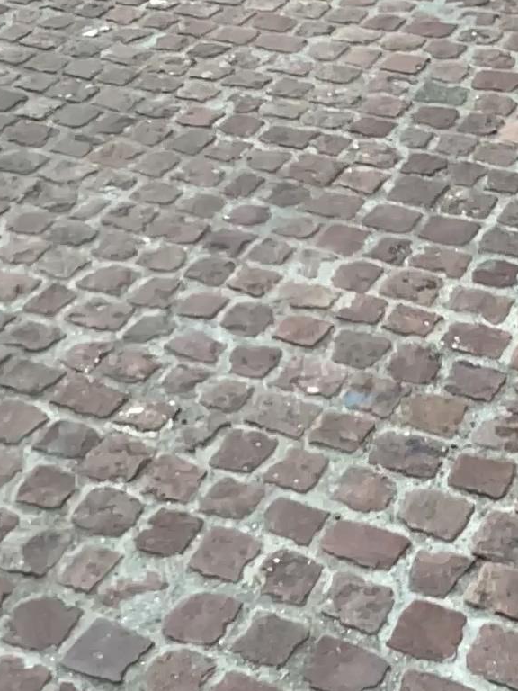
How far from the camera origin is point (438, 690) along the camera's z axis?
5.85 feet

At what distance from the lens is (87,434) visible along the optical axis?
2.20 metres

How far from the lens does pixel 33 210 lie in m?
2.78

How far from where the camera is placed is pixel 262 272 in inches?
102

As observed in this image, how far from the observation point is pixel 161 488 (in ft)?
6.86

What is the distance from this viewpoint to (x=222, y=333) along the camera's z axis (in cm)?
243

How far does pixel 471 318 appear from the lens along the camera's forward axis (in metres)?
2.47

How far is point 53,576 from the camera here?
6.36 ft
